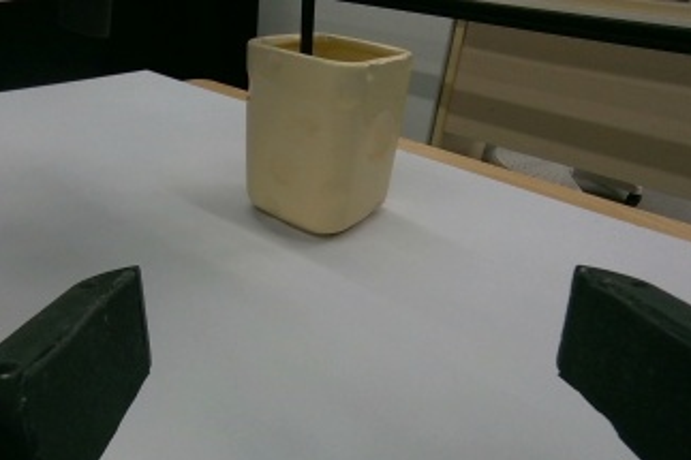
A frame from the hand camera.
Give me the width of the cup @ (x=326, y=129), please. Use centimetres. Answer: Looks like 9.5 cm.
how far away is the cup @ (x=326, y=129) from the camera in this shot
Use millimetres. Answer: The depth is 259 mm.
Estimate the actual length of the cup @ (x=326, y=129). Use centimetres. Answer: Maybe 13.9 cm.
